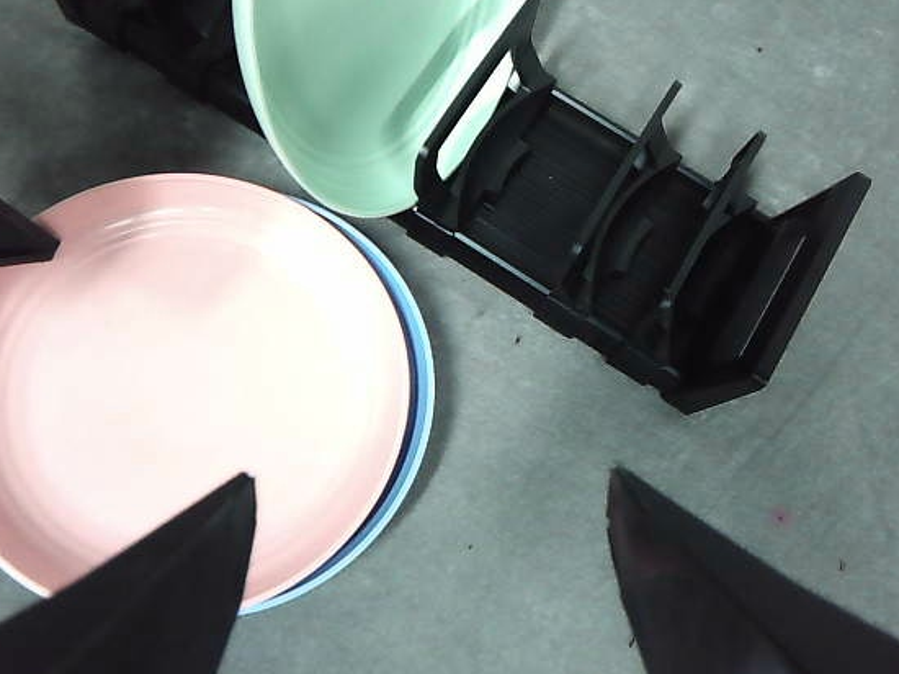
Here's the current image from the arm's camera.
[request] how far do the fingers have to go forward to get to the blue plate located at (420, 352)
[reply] That'd be 22.8 centimeters.
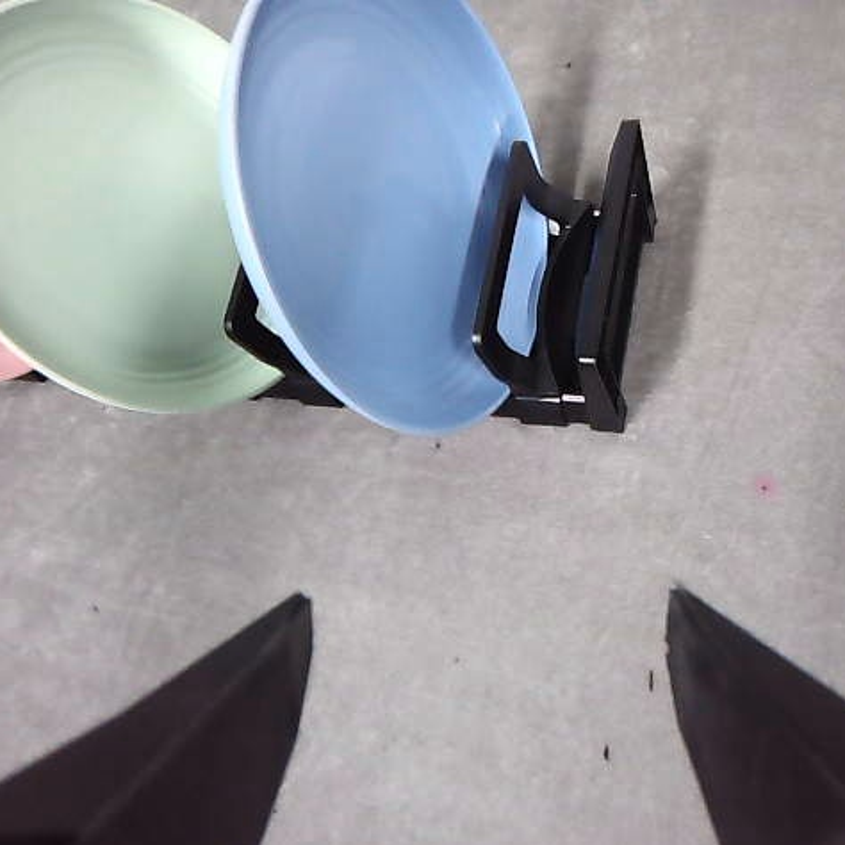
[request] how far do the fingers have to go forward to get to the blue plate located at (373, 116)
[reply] That'd be 25.2 centimeters.
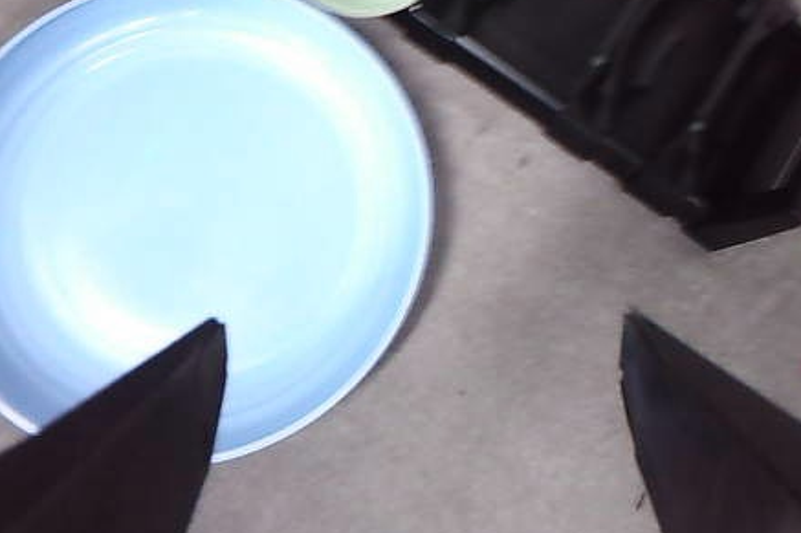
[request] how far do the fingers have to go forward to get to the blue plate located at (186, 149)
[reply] That'd be 23.5 centimeters.
